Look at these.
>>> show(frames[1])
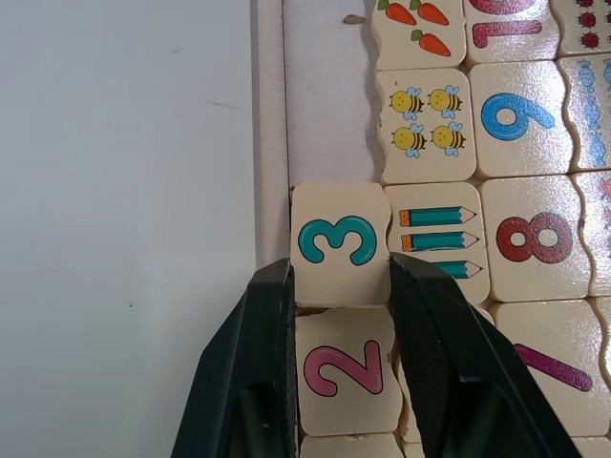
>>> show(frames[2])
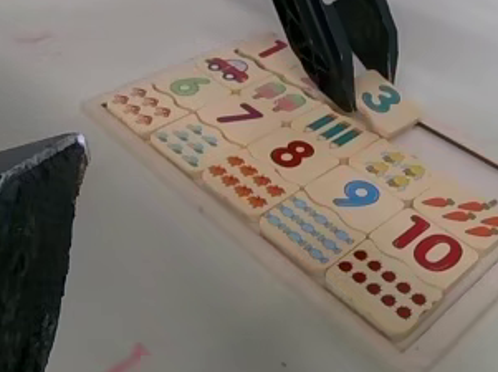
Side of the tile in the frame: right.
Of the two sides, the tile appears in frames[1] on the right.
